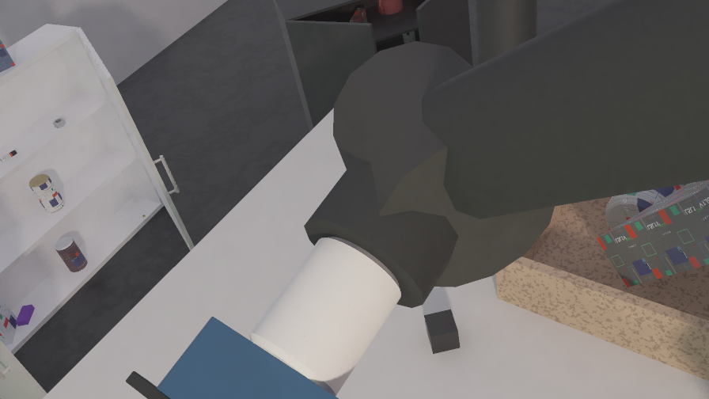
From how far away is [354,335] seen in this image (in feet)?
0.946

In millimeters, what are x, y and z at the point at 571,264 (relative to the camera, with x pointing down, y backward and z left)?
(79, -799, -266)

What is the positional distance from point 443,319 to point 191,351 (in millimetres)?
479

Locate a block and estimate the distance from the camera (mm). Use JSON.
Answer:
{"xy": [441, 331], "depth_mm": 724}

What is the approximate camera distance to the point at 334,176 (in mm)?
1020

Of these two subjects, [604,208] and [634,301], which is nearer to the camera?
[634,301]

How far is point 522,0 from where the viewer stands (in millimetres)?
752

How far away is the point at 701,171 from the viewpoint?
8.05 inches

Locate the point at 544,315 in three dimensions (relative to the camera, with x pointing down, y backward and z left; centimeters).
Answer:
(13.3, -75.0, -21.9)

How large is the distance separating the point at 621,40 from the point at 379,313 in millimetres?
156

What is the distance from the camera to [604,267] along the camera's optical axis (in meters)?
0.785

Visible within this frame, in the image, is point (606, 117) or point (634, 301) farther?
point (634, 301)

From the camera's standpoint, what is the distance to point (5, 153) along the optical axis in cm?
205.3

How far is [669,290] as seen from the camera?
74.5cm

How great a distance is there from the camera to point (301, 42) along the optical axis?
6.903 feet

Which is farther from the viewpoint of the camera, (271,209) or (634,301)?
(271,209)

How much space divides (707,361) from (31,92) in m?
2.123

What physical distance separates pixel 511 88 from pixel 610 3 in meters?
0.044
